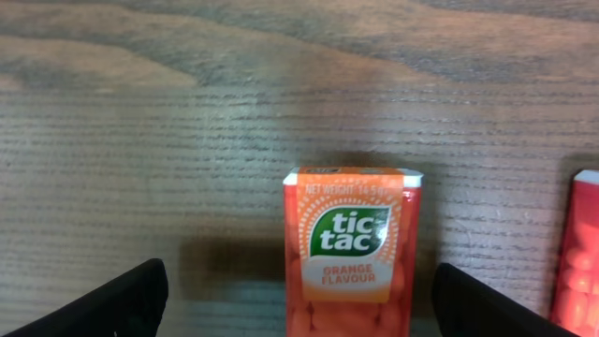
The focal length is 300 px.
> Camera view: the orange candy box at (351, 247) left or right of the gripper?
For the orange candy box at (351, 247), it's right.
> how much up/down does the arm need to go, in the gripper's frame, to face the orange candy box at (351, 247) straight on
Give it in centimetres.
I'd say 2.2 centimeters up.
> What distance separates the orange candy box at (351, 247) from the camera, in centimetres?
Somewhere near 7.9 centimeters.
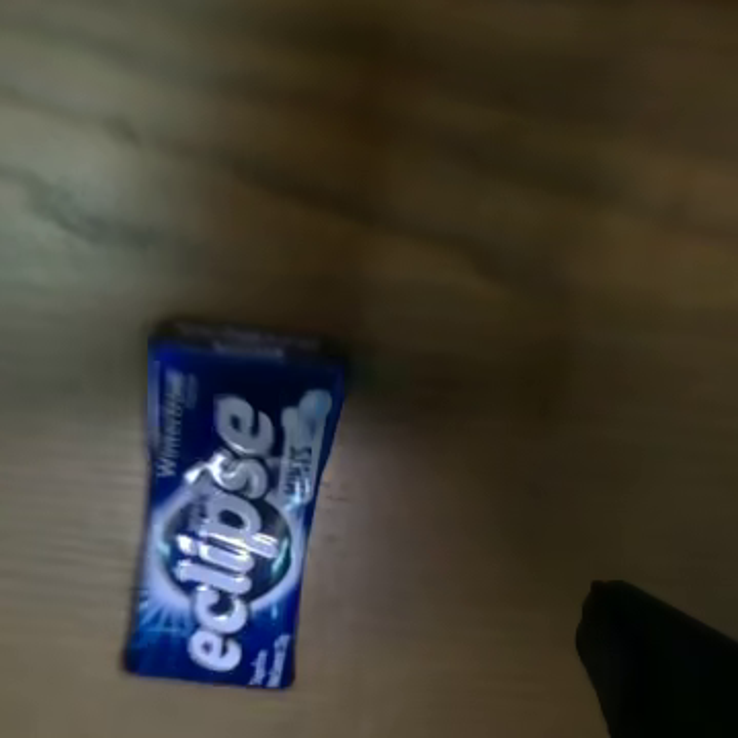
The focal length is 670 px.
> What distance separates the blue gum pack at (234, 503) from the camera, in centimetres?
Somewhere near 12.8 centimeters.
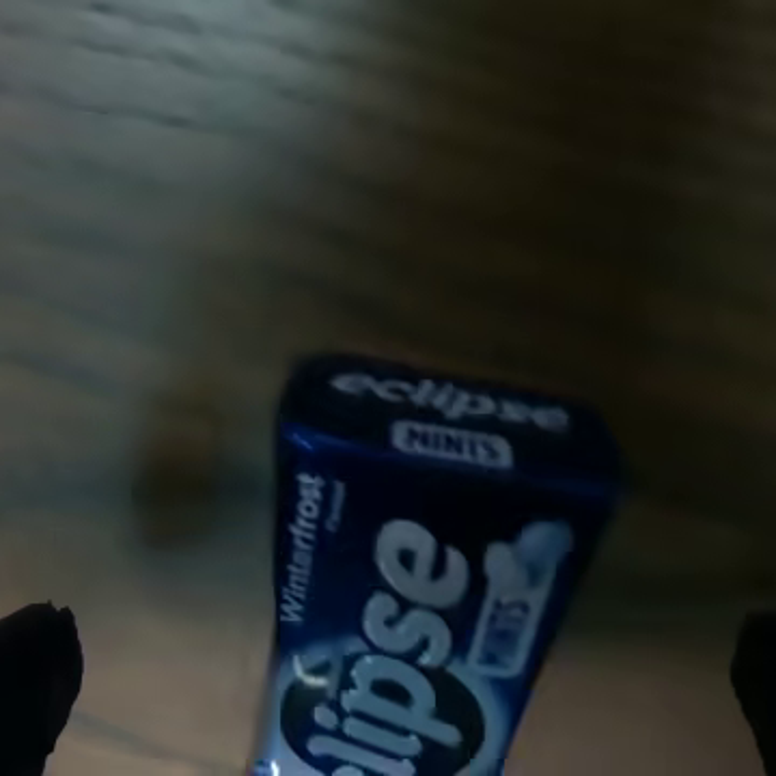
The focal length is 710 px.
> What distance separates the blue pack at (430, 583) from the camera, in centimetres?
Somewhere near 8.2 centimeters.
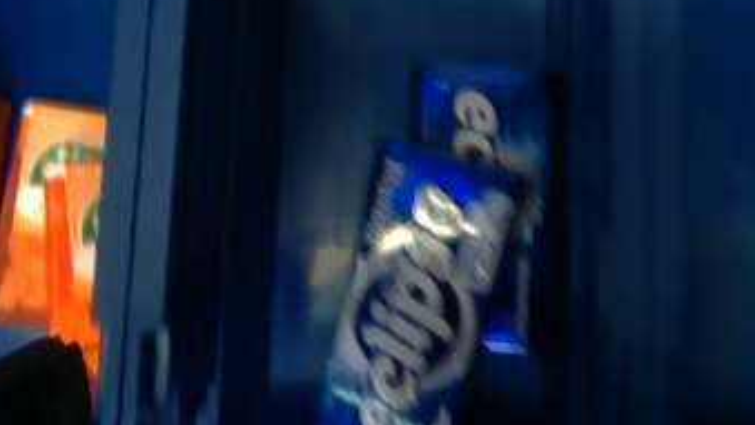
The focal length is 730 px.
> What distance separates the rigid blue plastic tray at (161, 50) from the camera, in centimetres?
Somewhere near 14.5 centimeters.
